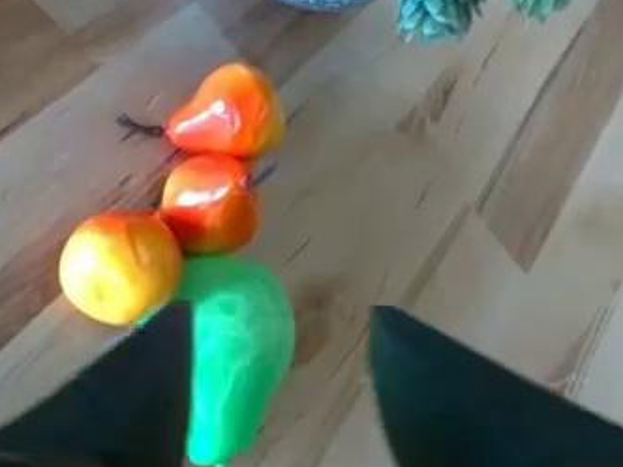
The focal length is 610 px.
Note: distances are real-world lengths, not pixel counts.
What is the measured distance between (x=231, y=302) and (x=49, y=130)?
75 mm

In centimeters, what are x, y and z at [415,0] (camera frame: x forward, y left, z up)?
(17.8, -2.9, 6.7)

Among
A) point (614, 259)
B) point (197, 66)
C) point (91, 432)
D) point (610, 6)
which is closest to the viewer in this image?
point (91, 432)

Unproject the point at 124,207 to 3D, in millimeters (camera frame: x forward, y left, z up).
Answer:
(181, 58, 8)

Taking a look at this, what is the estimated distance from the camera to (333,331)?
0.214m

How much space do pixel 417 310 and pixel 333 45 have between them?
0.358ft

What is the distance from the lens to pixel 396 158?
0.251 metres

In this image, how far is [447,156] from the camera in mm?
268

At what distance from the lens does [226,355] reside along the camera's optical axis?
0.547 feet

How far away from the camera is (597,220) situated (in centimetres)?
31.7

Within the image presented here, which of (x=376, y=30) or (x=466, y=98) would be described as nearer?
(x=376, y=30)

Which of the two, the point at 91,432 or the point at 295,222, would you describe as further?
the point at 295,222

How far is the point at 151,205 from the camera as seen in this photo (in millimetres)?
187

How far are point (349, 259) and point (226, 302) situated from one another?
68 millimetres

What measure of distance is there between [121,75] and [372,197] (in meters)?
0.104

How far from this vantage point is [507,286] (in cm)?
27.0

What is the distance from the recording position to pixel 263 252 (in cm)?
20.6

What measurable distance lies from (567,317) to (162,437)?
251 millimetres

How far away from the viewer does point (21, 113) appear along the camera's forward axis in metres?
0.169

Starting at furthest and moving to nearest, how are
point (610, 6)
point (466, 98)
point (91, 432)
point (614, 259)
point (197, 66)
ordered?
1. point (610, 6)
2. point (614, 259)
3. point (466, 98)
4. point (197, 66)
5. point (91, 432)

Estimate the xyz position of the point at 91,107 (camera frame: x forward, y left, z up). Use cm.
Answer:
(18.2, 6.9, 3.9)

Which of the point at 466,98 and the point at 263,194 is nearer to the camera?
the point at 263,194

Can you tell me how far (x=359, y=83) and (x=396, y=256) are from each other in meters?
0.071
